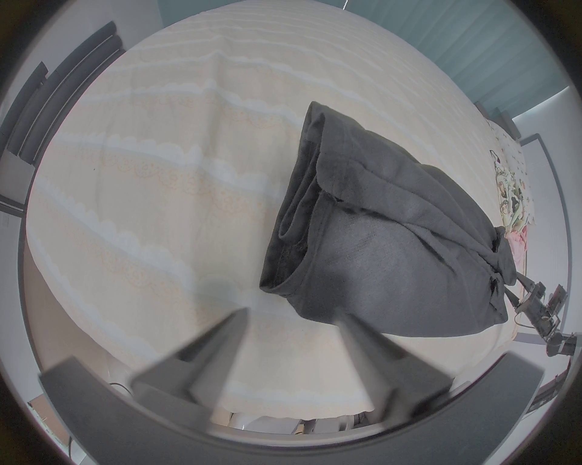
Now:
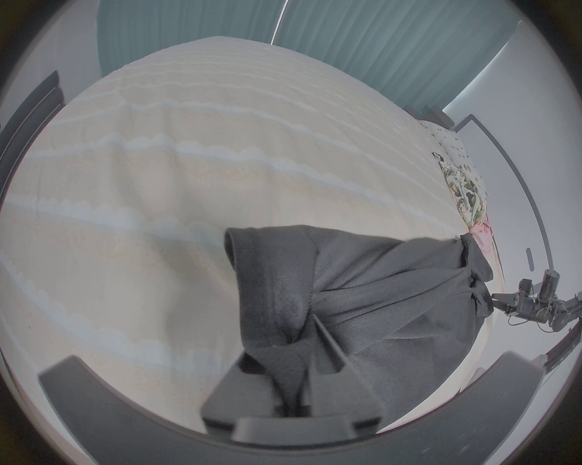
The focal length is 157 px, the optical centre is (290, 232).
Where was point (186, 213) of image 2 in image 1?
[280, 100]
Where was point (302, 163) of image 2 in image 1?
[364, 98]
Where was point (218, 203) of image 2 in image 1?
[303, 101]
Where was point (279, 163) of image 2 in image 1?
[347, 93]
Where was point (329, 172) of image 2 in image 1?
[384, 110]
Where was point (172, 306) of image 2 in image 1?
[260, 144]
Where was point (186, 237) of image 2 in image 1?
[279, 112]
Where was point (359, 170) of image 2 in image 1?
[410, 120]
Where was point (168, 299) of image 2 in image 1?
[258, 140]
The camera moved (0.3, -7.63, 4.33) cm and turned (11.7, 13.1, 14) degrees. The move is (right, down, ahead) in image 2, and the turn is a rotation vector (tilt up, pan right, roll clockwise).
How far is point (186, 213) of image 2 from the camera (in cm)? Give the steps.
In image 1: (280, 100)
Lens distortion: too large to triangulate
Depth: about 9.2 cm
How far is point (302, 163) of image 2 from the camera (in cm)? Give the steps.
In image 1: (364, 98)
Lens distortion: too large to triangulate
Depth: about 14.6 cm
